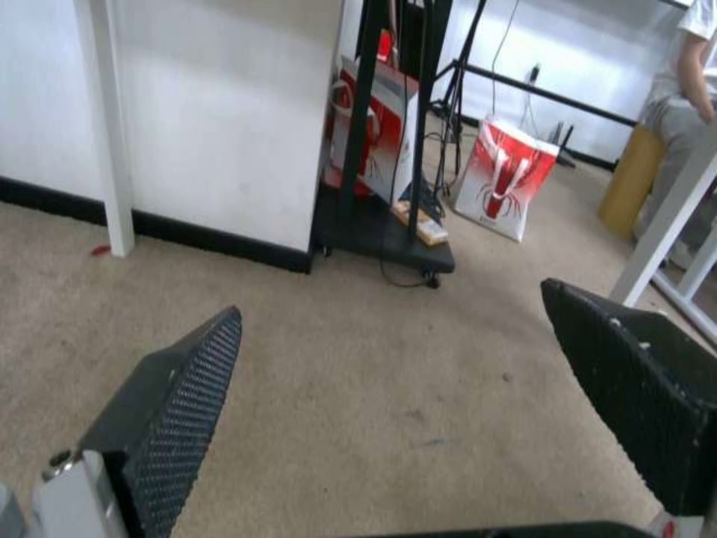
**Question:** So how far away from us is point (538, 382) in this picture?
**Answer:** 35.6 in.

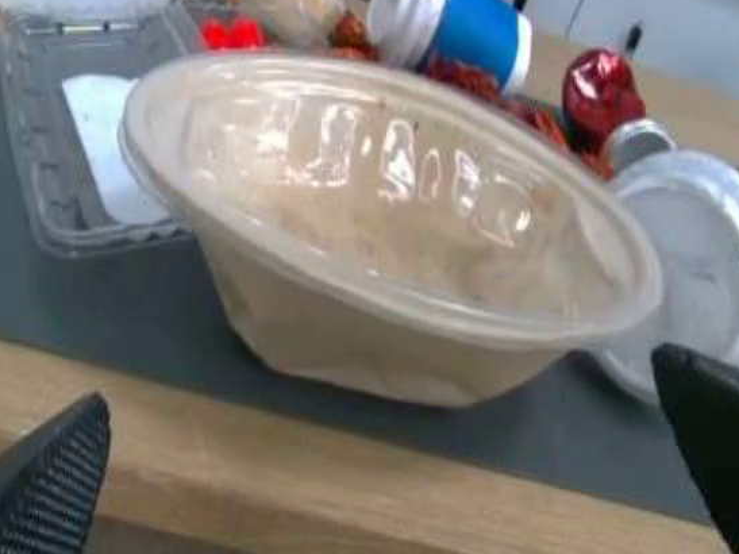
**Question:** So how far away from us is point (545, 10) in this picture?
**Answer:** 112.9 in.

